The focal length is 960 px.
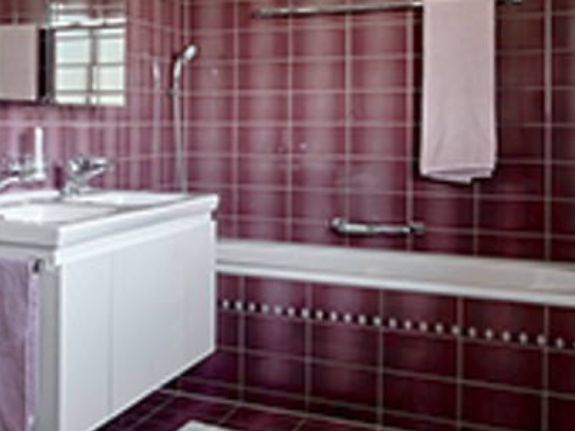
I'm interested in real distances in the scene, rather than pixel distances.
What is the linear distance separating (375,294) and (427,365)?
1.04 feet

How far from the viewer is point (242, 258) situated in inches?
162

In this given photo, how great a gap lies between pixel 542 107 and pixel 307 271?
1.12 m

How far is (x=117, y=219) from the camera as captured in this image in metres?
2.92

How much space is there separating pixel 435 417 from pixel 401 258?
0.82 meters

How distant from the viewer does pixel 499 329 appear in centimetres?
358

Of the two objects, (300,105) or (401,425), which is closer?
(401,425)

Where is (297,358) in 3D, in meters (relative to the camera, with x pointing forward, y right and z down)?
(3.85, 0.03, 0.56)

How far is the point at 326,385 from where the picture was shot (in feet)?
12.5

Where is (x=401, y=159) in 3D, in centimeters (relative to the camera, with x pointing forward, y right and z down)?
(432, 46, -23)

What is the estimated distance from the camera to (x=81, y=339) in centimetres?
270

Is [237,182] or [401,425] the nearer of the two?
[401,425]

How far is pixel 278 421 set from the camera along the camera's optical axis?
3.75 m

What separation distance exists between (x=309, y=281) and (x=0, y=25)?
1.51 meters

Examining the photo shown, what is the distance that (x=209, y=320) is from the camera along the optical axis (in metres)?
3.75

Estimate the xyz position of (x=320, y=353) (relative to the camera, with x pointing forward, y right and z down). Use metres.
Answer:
(3.82, 0.12, 0.54)

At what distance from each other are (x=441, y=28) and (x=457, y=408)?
1.54 meters

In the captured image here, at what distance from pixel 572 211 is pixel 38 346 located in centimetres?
237

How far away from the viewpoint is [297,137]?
444cm

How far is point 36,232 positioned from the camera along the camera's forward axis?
2575 mm
